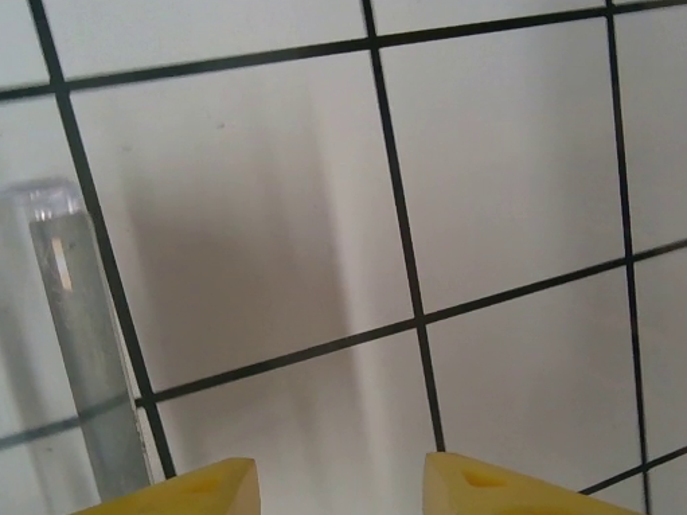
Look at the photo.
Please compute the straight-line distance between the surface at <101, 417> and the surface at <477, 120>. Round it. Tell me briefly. roughly 7in
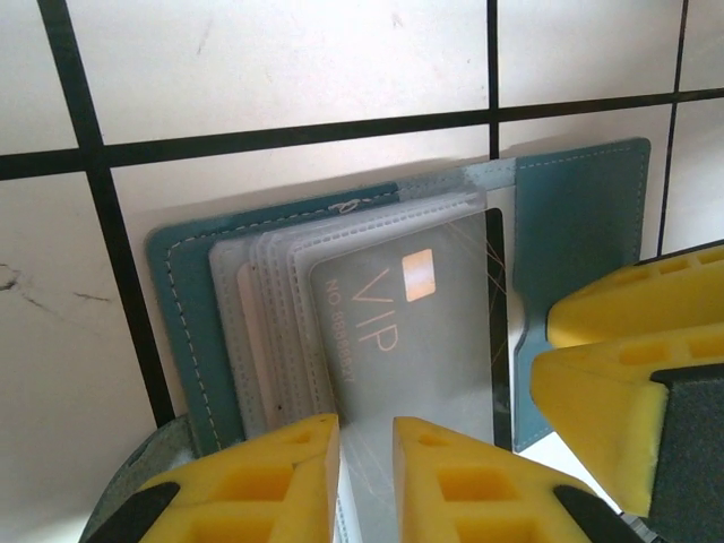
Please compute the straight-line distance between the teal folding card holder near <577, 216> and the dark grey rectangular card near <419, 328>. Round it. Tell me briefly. roughly 3in
